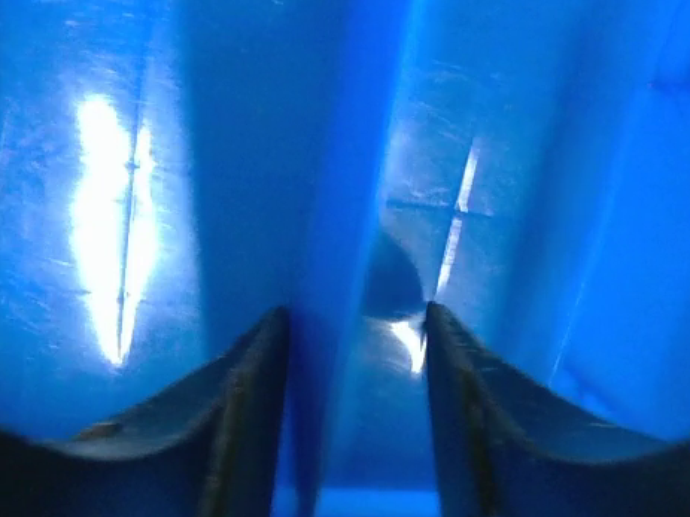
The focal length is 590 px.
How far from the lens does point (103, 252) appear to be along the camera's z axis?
0.455ft

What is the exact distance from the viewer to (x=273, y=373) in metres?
0.129

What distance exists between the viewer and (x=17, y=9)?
118mm

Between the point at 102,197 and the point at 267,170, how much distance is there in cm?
3.8

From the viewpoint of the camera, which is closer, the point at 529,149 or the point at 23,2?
the point at 23,2

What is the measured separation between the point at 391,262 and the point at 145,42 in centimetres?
7.8

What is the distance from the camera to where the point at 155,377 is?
15.4 cm

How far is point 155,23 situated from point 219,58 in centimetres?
1.5

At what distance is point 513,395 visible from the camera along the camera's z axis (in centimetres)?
8.8

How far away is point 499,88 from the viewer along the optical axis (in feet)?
0.466

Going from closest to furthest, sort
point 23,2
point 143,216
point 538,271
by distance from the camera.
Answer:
point 23,2, point 143,216, point 538,271

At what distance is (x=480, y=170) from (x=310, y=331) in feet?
0.195

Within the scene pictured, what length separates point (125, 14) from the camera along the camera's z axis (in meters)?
0.122

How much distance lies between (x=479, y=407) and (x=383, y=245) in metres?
0.067

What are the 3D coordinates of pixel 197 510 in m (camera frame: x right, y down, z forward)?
(-0.019, 0.032, 0.075)

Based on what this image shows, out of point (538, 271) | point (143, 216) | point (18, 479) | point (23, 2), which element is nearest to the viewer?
point (18, 479)

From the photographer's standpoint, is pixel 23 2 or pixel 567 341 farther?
pixel 567 341

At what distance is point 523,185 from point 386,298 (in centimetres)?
4.7

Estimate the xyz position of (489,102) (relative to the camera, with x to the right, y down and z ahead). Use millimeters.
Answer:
(36, -39, 143)

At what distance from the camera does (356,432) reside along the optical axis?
0.552 ft

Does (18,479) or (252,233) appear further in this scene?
(252,233)

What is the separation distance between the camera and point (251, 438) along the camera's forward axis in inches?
4.21

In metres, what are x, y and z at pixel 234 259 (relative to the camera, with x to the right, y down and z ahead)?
(-0.027, 0.000, 0.144)
